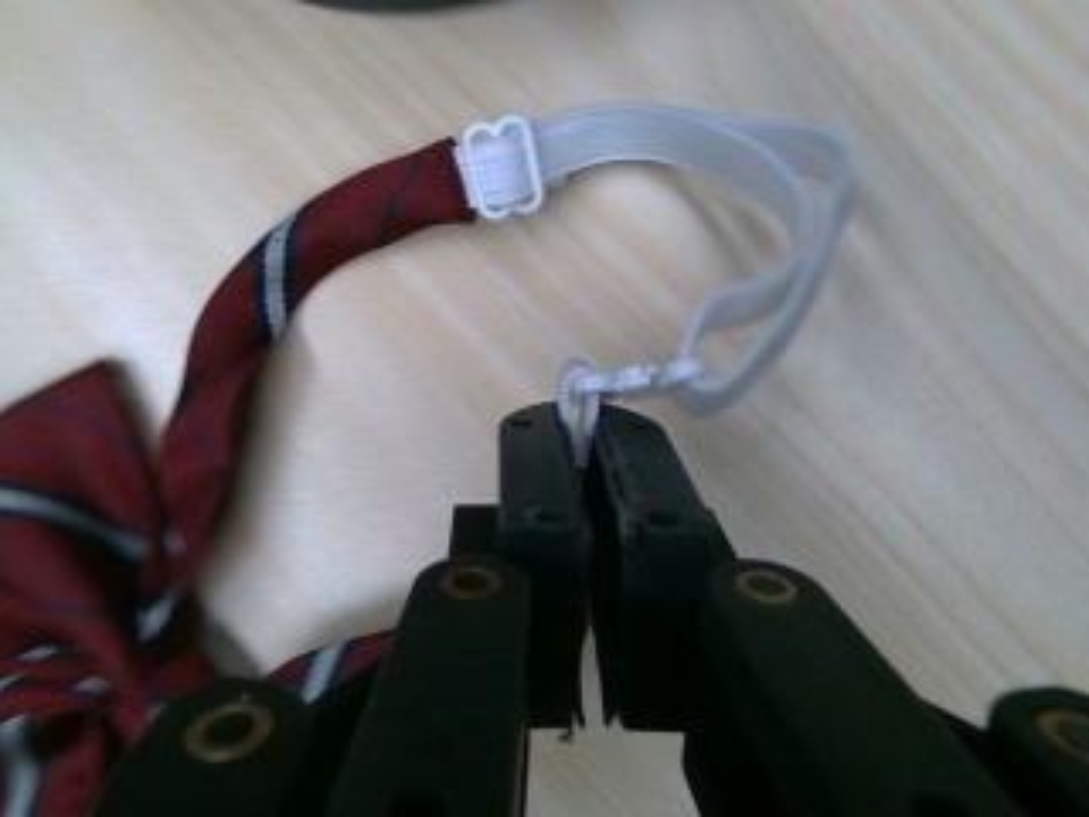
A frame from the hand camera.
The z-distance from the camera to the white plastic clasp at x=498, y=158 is 12.4cm.
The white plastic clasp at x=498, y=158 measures 1.3cm across.
